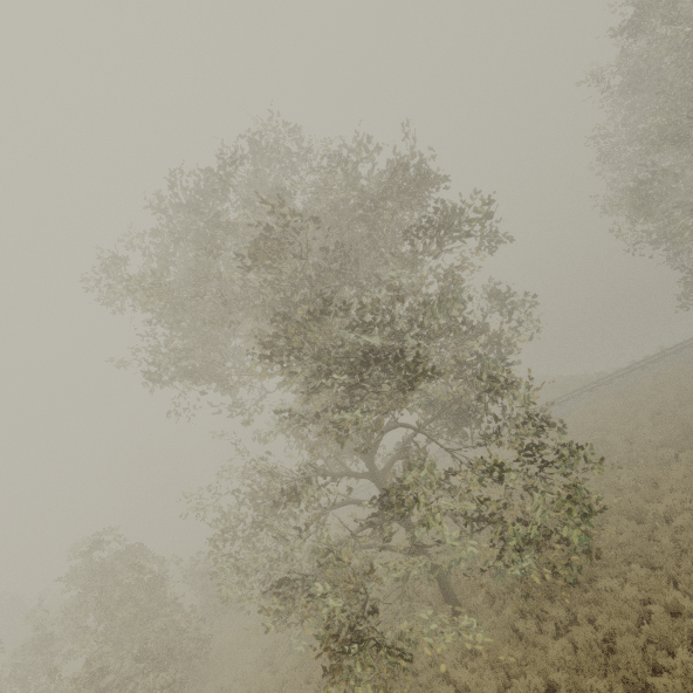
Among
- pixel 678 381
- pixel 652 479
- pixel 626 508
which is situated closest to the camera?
pixel 626 508

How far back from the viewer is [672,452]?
1547 cm

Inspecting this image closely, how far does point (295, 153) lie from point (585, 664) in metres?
15.1

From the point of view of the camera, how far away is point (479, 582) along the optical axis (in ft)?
40.6

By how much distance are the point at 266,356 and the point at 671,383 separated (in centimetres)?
2695

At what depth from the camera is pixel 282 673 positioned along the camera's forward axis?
13337mm

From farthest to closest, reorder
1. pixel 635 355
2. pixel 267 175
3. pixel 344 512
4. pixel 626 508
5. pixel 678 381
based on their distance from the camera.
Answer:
1. pixel 635 355
2. pixel 344 512
3. pixel 678 381
4. pixel 626 508
5. pixel 267 175

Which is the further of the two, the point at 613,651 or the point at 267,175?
the point at 267,175

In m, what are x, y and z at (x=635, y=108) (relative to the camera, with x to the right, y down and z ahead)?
(12.61, -10.44, 17.02)

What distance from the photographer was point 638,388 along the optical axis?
83.3 feet

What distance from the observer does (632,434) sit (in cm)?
1833

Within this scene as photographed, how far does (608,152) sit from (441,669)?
955 inches

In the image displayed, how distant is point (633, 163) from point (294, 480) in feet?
76.6

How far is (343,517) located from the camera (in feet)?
92.9

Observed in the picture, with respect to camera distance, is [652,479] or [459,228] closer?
[459,228]

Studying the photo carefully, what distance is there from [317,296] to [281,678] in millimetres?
13677

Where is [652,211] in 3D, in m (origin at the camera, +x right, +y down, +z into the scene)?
(12.46, -5.52, 15.76)

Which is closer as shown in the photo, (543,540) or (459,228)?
(459,228)

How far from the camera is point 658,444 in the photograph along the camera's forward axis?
1696 cm

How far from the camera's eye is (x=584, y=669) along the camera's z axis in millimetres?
8328
